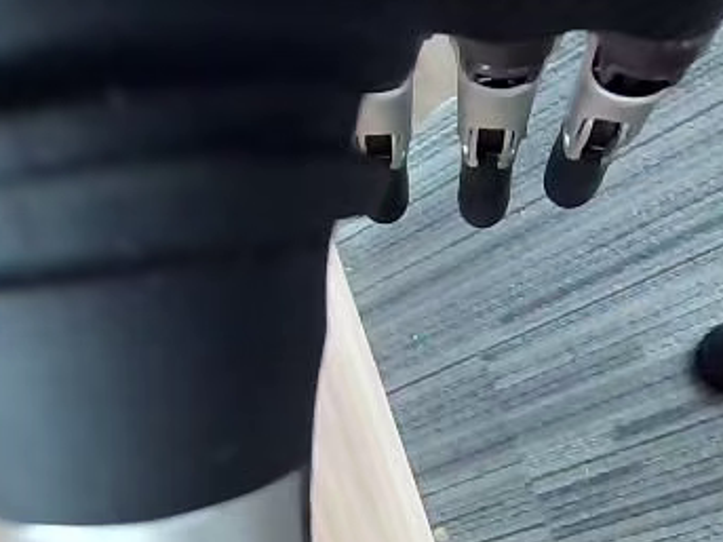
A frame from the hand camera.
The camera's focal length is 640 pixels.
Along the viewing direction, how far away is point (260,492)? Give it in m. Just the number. 0.059
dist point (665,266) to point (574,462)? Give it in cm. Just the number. 20.1
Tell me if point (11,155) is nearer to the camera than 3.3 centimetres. no
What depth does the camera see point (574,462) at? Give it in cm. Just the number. 58.0
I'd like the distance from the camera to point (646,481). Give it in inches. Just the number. 21.5
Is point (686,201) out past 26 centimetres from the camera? yes
